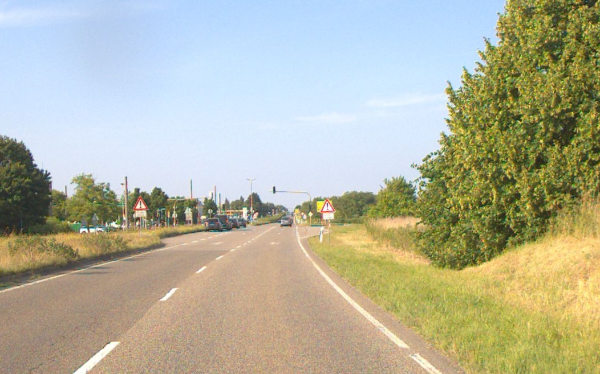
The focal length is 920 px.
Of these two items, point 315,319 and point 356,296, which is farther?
point 356,296

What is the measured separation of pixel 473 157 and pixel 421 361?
16.5m

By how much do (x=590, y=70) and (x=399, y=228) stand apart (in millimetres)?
25479

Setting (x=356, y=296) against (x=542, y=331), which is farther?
(x=356, y=296)

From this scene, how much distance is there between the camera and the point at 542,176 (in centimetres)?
2426

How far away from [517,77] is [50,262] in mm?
14280

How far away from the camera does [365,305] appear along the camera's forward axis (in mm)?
16047

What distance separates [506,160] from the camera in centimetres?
2568

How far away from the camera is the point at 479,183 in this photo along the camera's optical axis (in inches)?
1034

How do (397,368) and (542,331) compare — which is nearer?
(397,368)

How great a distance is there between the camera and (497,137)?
84.2 feet

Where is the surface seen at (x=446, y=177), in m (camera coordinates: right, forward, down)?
(4.31, 27.29, -0.25)

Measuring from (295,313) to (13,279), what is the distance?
31.7ft

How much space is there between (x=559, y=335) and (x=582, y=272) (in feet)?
18.0

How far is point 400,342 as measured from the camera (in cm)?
1130

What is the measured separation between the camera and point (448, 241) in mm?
26133

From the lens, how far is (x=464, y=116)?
28.6 m

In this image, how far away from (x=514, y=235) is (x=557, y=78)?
14.1 ft

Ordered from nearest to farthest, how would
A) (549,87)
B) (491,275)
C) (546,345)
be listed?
(546,345), (491,275), (549,87)

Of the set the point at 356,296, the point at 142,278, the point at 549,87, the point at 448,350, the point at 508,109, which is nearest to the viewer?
the point at 448,350

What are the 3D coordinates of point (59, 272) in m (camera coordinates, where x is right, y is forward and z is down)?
(-6.48, 24.56, 2.21)

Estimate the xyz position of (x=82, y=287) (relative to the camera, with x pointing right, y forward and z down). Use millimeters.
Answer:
(-4694, 19686, 2069)

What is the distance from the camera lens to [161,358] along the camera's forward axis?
984 centimetres
